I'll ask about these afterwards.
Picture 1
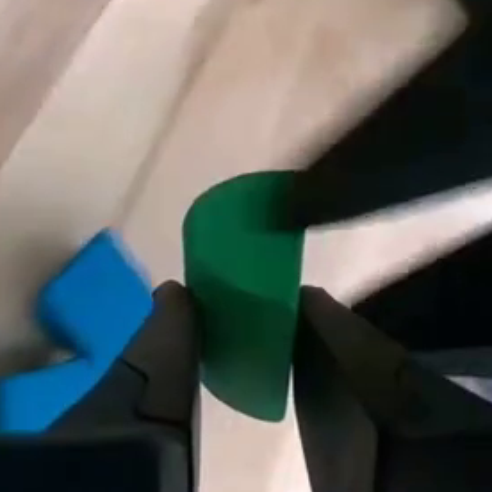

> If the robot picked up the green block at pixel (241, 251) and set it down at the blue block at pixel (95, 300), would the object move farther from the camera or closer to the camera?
farther
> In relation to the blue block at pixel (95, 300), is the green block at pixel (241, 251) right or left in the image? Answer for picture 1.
right
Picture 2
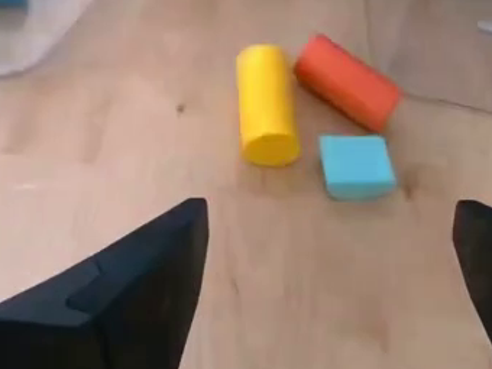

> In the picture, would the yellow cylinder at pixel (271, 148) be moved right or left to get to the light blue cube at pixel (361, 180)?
right
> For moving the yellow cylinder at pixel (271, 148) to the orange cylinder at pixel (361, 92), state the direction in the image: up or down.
up
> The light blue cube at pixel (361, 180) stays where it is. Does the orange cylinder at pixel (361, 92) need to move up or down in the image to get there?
down
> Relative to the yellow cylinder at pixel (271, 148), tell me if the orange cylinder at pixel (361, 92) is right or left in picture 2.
right
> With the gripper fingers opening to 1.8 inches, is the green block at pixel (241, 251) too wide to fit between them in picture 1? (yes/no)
no
